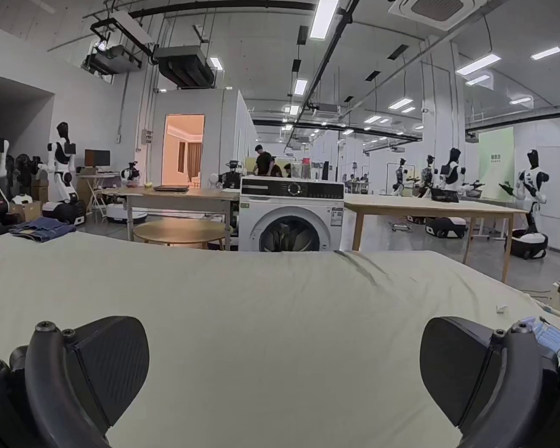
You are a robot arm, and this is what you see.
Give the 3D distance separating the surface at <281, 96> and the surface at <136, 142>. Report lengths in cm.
Approx. 539.9 centimetres

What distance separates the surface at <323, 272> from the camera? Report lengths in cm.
Approx. 74.8 centimetres

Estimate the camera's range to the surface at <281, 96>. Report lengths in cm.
Approx. 804.6 centimetres

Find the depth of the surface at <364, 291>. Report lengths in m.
Approx. 0.610 metres

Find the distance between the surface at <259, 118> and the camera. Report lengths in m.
Approx. 8.239 metres

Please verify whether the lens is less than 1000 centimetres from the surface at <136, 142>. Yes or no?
Yes

